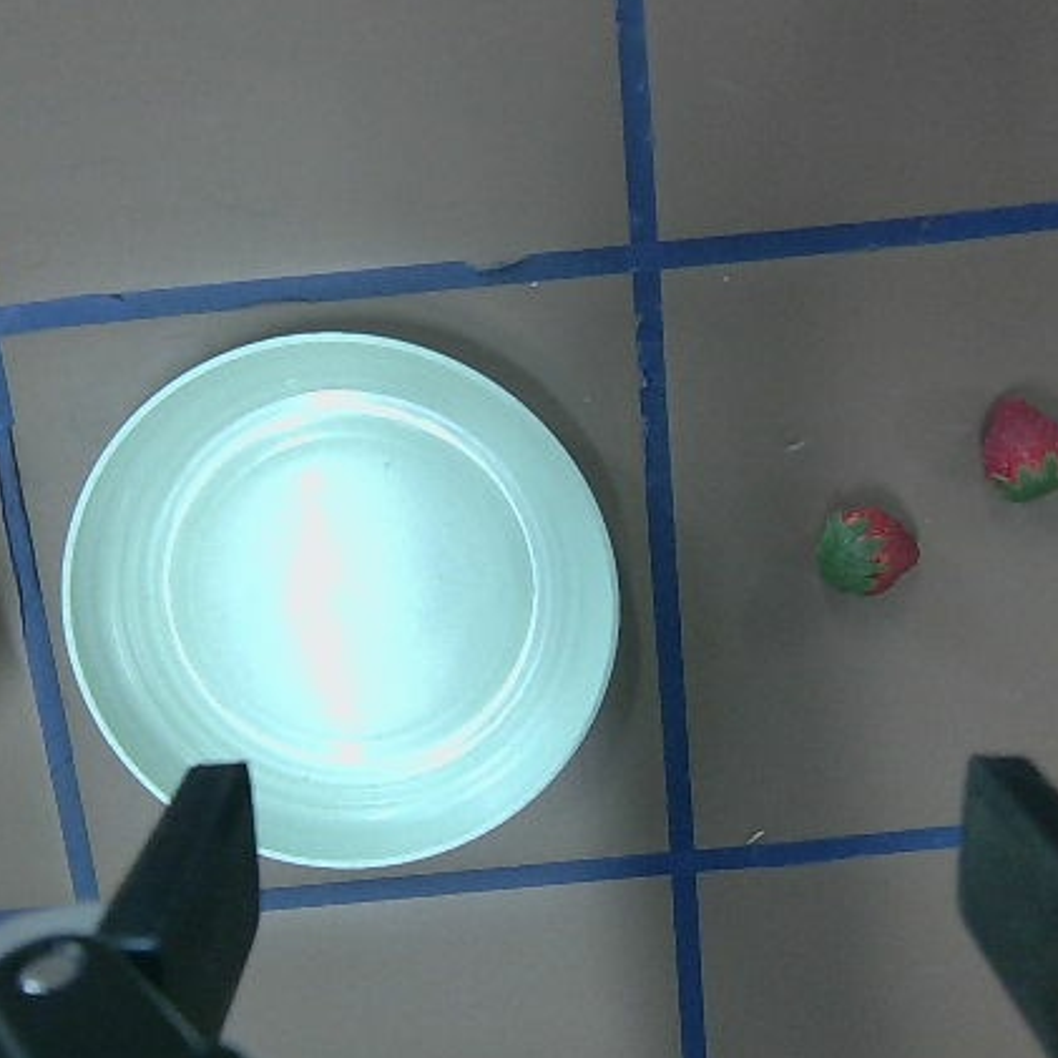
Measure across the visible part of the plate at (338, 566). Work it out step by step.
Real size ≈ 19.8 cm
Edges: (94, 467), (588, 726)
Size in pixels = √((588 - 94)² + (726 - 467)²) = 558 px
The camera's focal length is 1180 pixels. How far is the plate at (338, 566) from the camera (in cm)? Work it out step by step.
Depth = focal length × real size / size in pixels = 1180 × 19.8 / 558 = 41.9 cm
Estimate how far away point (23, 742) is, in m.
0.455
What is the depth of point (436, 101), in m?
0.405
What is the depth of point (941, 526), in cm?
44.0
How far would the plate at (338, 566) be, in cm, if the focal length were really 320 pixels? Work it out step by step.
Depth = focal length × real size / size in pixels = 320 × 19.8 / 558 = 11.4 cm
